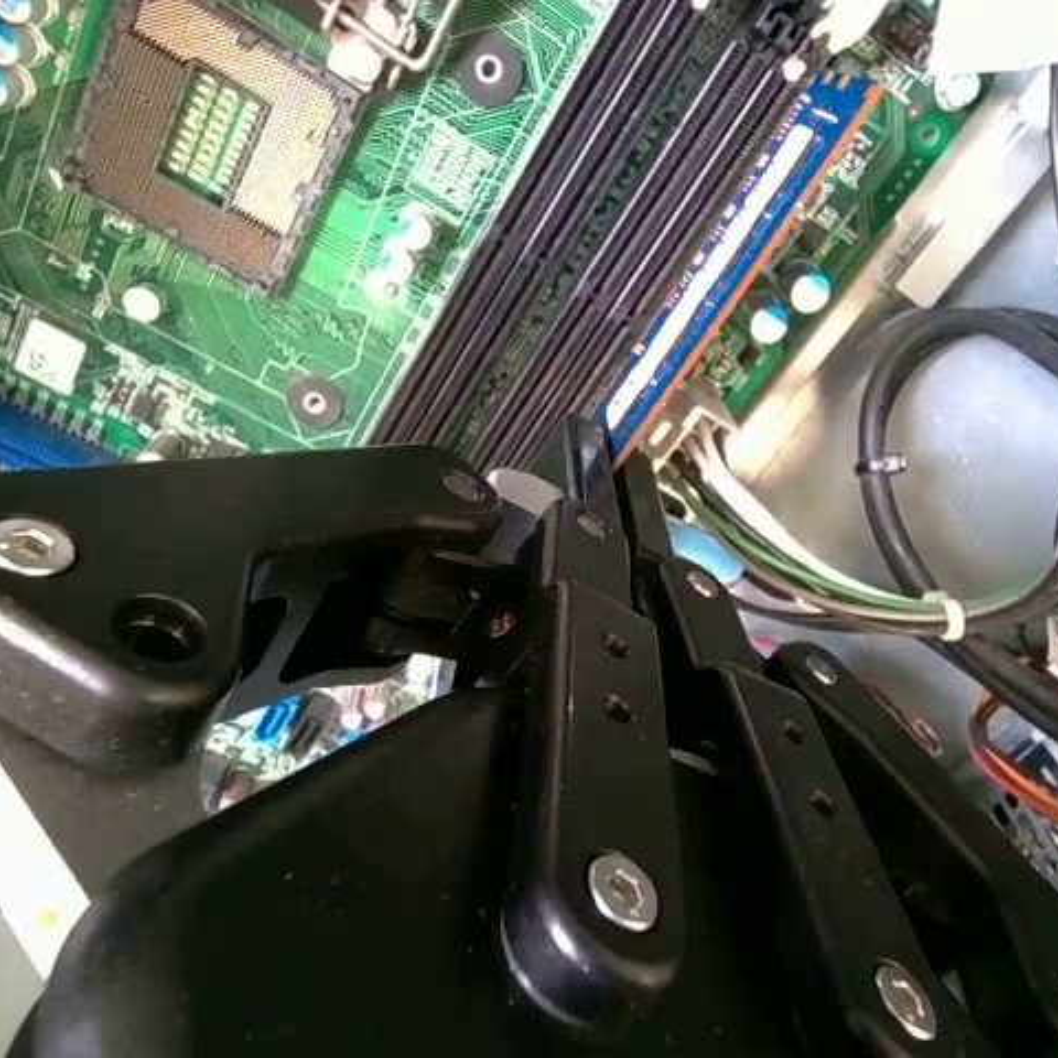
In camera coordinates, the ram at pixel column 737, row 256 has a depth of 16 centimeters.
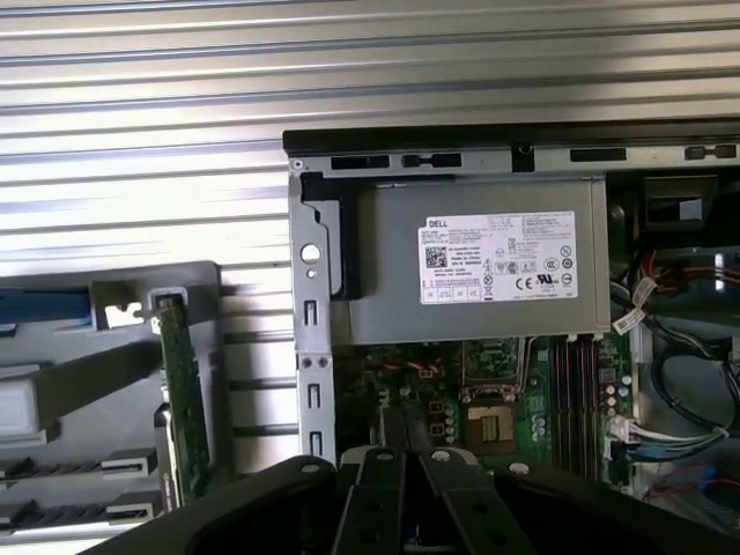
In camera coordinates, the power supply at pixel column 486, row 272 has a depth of 22 centimeters.
